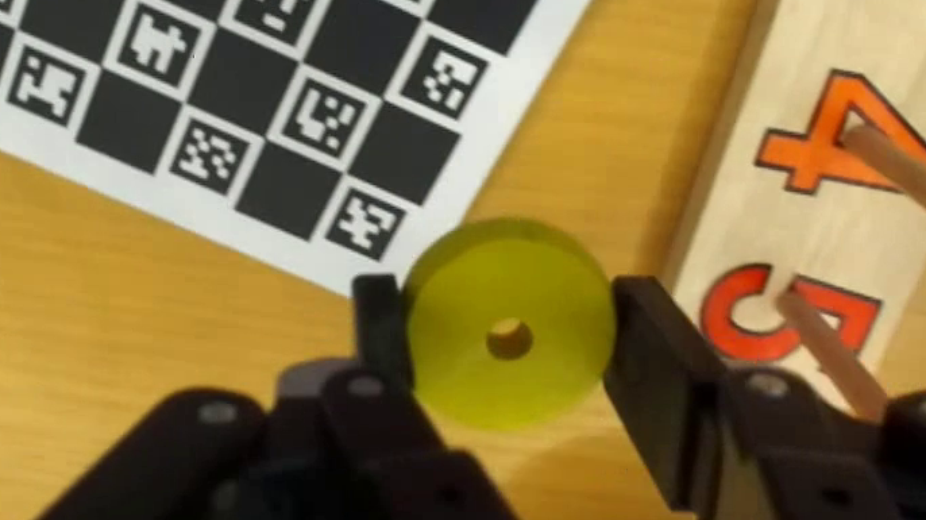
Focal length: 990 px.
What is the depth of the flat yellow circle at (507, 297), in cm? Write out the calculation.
Real size ~ 3.7 cm
Opposite edges: (499, 217), (521, 428)
Apparent size = sqrt((521 - 499)**2 + (428 - 217)**2) = 212 px
Depth = focal length * real size / apparent size = 990 * 3.7 / 212 = 17.3 cm
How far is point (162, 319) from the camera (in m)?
0.254
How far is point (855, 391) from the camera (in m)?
0.197
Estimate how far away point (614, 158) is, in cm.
23.4
